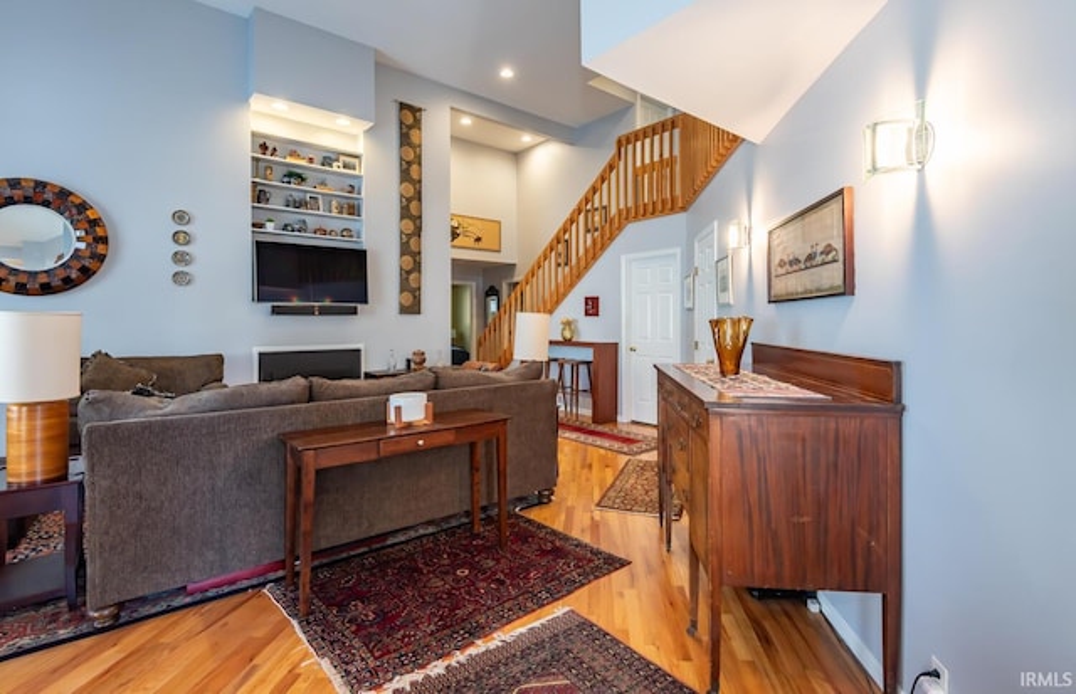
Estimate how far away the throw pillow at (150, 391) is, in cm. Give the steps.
Edges: (132, 389), (174, 395)
Real size ≈ 31.0 cm
Apparent size = √((174 − 132)² + (395 − 389)²) = 42 px
Focal length ≈ 510 px
Depth = focal length × real size / apparent size = 510 × 31.0 / 42 = 376.4 cm
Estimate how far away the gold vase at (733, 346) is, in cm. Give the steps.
Edges: (730, 316), (730, 376)
Real size ≈ 29.0 cm
Apparent size = 376 − 316 = 60 px
Depth = focal length × real size / apparent size = 510 × 29.0 / 60 = 246.5 cm
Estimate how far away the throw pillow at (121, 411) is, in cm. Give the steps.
Edges: (77, 427), (169, 399)
Real size ≈ 41.2 cm
Apparent size = √((169 − 77)² + (427 − 399)²) = 96 px
Depth = focal length × real size / apparent size = 510 × 41.2 / 96 = 218.9 cm
